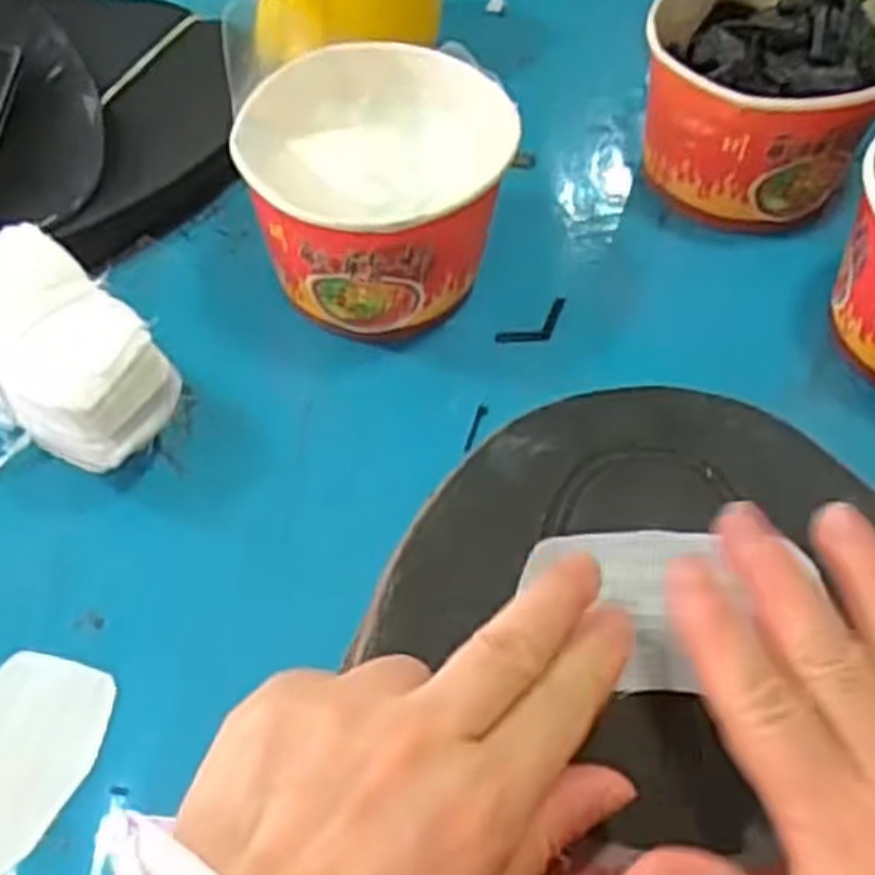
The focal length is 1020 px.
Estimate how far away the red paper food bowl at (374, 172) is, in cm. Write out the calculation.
Edge pixels: (374, 41), (374, 339)
Real size: about 13.7 cm
Apparent size = 339 - 41 = 298 px
Depth = focal length * real size / apparent size = 1020 * 13.7 / 298 = 46.9 cm
